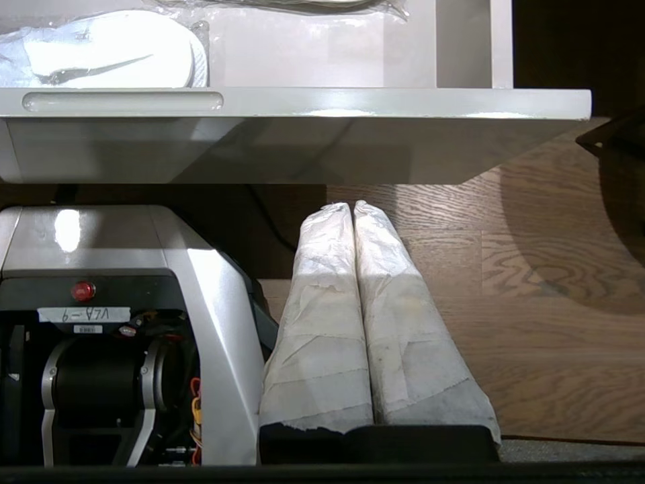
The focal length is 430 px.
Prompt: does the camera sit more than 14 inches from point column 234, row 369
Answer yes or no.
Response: Yes.

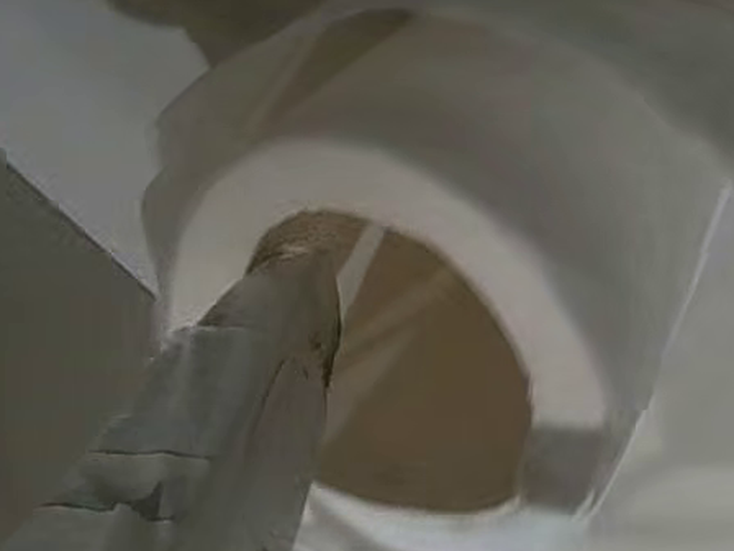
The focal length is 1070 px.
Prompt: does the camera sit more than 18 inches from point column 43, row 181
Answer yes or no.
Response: No.

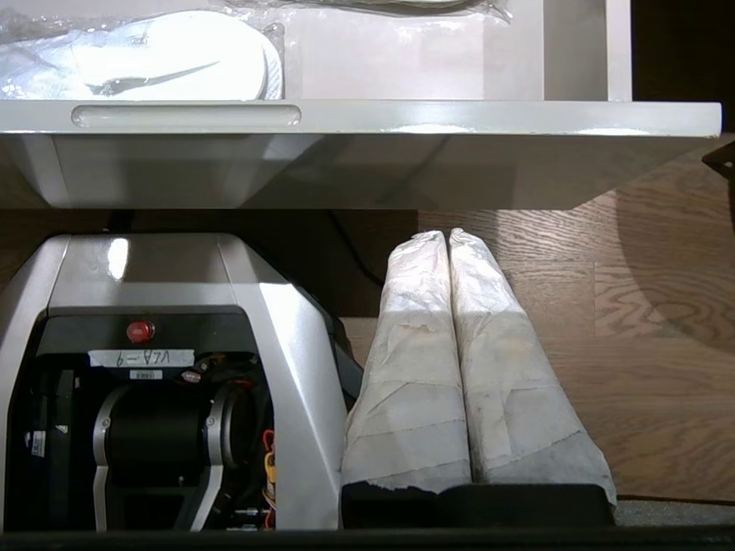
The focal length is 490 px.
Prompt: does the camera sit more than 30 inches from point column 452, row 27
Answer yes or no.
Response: No.

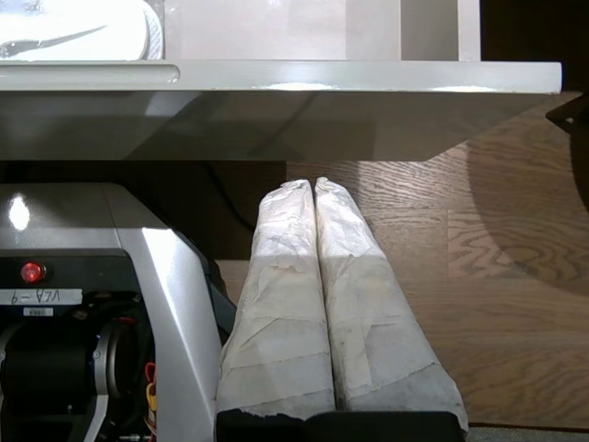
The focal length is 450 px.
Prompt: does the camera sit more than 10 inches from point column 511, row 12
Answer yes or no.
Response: Yes.

